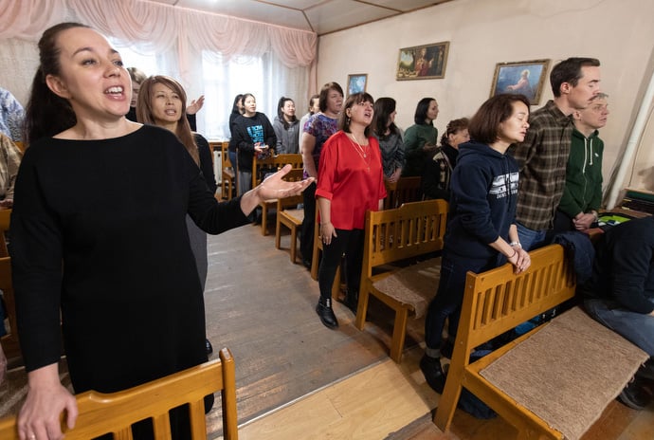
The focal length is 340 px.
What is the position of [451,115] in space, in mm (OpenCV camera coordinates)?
(1347, -1132, 3680)

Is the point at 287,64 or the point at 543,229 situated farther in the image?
the point at 287,64

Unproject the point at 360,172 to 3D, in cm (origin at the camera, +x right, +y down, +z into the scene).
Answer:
(19, -27, 189)

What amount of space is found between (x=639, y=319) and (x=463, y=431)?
0.91m

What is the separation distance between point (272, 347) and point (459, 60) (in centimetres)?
333

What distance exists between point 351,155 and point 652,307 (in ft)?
5.03

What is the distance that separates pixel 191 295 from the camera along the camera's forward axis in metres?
0.89

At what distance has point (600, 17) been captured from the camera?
2.55m

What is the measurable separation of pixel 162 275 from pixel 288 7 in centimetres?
450

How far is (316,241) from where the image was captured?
8.64 feet

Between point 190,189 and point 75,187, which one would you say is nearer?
point 75,187

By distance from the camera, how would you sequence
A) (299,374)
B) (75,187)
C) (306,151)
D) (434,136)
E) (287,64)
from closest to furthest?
(75,187)
(299,374)
(306,151)
(434,136)
(287,64)

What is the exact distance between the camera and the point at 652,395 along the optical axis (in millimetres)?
1717

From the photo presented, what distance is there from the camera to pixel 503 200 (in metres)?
1.44

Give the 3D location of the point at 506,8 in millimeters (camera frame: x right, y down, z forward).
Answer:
(1624, -1915, 3078)

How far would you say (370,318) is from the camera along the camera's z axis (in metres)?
2.28

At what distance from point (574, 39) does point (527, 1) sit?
1.82 feet

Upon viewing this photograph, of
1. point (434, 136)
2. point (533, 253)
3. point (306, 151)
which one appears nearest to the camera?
point (533, 253)

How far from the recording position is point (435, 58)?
377 centimetres

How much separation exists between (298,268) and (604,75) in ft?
9.22

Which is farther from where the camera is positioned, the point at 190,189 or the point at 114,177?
the point at 190,189

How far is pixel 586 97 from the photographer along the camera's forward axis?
1.62 m

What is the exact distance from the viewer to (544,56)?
2.89 metres
